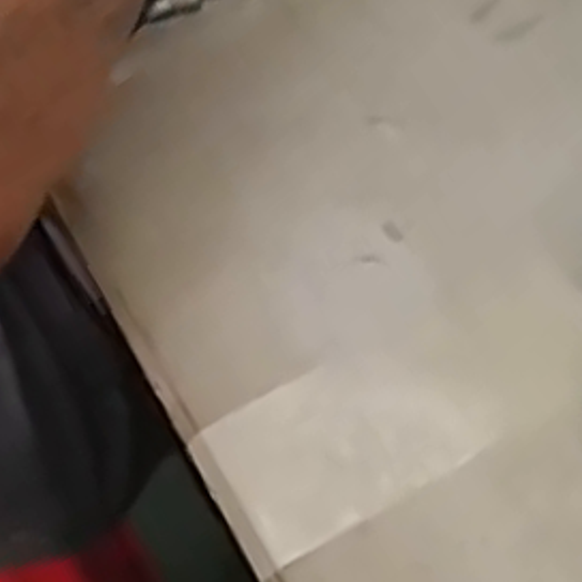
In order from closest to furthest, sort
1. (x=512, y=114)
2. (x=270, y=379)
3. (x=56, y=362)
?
(x=270, y=379) < (x=512, y=114) < (x=56, y=362)

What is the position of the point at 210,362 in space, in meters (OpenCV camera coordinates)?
(-0.027, 0.024, 0.413)

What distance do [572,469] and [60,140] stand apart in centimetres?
18.8

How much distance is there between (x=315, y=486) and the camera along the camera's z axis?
38.5 cm

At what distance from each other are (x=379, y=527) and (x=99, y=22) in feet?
0.59

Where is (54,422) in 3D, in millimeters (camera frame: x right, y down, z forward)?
(-114, 63, 605)

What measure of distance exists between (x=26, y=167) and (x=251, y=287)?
0.294 ft

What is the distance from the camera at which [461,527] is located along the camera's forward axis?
372mm

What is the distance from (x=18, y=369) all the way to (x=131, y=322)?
0.17m

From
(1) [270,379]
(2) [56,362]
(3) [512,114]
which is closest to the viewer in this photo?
(1) [270,379]

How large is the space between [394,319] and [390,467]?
0.183 ft

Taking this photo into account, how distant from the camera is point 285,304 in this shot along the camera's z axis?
1.384 feet

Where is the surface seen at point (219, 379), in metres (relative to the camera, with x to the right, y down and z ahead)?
(-0.023, 0.029, 0.410)

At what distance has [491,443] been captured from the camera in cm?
38.7

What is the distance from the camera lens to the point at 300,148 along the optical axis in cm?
45.9

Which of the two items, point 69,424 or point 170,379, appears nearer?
point 170,379

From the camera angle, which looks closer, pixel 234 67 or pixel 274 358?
pixel 274 358

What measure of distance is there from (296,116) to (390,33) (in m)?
0.06

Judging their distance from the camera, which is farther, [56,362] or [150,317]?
[56,362]

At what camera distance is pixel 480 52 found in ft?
1.61

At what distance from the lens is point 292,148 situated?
1.503 feet

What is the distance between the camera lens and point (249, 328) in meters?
0.42

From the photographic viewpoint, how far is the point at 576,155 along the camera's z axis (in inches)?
18.13
